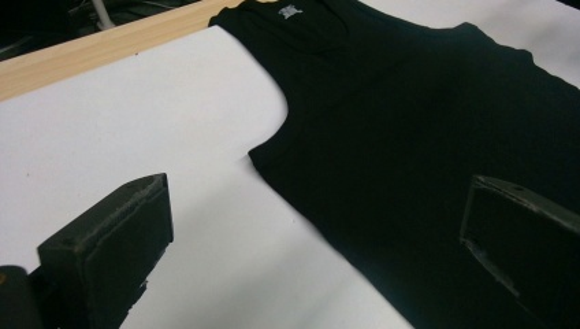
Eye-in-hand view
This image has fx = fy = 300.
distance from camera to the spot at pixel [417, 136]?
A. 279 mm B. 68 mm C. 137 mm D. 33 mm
A
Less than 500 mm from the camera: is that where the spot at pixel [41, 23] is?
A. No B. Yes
A
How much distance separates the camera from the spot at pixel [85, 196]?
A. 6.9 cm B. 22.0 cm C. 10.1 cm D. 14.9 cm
B
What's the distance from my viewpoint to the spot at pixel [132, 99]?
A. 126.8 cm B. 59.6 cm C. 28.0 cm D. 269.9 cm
C
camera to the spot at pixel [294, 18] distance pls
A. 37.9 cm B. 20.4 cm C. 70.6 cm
A
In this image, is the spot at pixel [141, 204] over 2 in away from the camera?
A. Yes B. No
A
